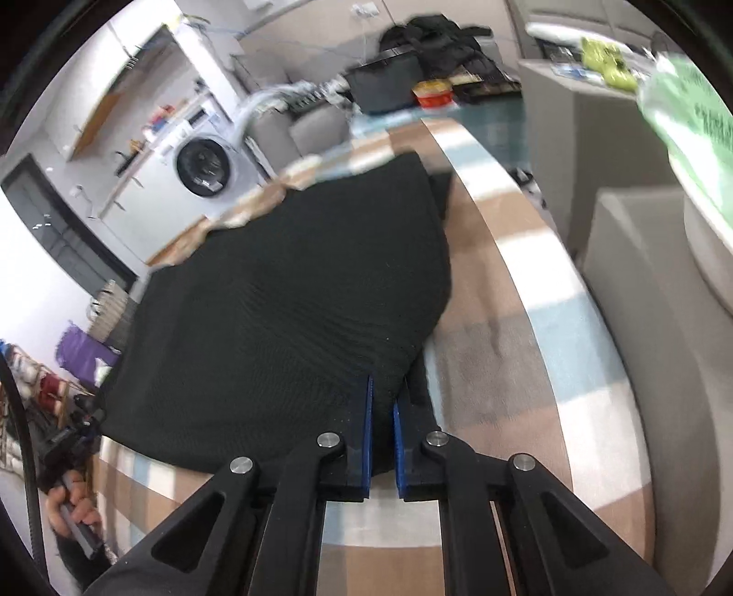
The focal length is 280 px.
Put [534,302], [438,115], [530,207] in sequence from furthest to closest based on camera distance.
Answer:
[438,115] → [530,207] → [534,302]

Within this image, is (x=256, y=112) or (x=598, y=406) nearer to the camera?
(x=598, y=406)

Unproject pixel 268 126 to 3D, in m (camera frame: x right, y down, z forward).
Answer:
(-0.570, -0.973, 1.136)

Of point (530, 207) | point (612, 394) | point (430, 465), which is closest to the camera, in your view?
point (430, 465)

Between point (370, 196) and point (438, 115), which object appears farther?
point (438, 115)

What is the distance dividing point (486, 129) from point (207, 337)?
0.802 metres

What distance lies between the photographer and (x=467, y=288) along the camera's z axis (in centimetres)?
17.1

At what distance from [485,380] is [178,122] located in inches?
80.61

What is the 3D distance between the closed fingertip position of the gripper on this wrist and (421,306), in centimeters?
5.6

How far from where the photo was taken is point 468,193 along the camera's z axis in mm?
221

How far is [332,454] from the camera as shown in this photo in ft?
0.240

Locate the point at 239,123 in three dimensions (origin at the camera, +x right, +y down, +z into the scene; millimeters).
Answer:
(-726, -999, 1083)

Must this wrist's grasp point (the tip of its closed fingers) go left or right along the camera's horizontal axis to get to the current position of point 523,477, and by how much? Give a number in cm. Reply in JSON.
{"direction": "right", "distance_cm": 3.8}

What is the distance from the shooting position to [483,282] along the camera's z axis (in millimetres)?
168

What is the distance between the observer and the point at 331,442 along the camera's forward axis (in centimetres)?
7.6

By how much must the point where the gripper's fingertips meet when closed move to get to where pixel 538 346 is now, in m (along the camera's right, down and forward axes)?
(0.085, -0.019, 0.005)

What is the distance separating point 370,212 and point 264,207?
24.1 cm

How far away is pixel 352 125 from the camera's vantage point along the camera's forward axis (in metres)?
0.752

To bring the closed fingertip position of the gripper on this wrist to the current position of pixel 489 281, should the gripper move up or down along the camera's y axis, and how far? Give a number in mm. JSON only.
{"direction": "up", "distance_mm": 57}

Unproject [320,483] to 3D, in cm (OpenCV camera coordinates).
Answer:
(-1.5, 4.6, 6.4)

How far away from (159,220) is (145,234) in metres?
0.277

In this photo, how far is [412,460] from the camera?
0.240 ft

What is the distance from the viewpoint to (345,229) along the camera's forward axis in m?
0.218

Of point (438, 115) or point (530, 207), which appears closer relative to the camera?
point (530, 207)

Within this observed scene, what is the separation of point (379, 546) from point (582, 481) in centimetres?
10.6

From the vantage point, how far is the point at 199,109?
3.560ft

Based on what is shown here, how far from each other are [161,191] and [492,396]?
7.842 ft
